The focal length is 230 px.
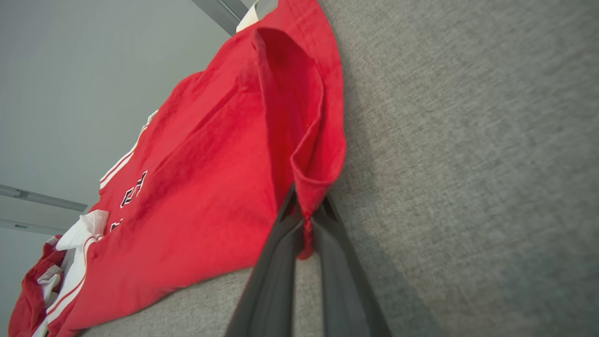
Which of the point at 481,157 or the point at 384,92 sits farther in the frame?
the point at 384,92

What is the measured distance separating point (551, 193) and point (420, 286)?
0.148 feet

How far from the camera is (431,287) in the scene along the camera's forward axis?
70 mm

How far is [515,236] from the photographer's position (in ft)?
0.21

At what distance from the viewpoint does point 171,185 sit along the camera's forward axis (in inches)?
7.02

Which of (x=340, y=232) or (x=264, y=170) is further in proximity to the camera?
(x=264, y=170)

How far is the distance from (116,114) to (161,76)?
0.18 metres

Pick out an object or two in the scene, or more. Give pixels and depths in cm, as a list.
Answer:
- red fabric [211,178]: 15.2 cm

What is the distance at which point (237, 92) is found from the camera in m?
0.16

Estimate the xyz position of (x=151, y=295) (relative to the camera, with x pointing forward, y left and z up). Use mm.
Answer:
(149, 98, -85)

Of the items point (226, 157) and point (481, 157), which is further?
point (226, 157)

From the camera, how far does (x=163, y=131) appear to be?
0.26m

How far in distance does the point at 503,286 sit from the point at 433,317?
21 millimetres

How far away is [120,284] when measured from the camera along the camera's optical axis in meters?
0.17

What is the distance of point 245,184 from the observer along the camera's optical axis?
0.403ft

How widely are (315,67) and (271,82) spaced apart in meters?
0.02

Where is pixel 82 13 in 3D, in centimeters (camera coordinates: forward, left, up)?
(42.5, 42.7, 30.1)

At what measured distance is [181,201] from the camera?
0.541ft
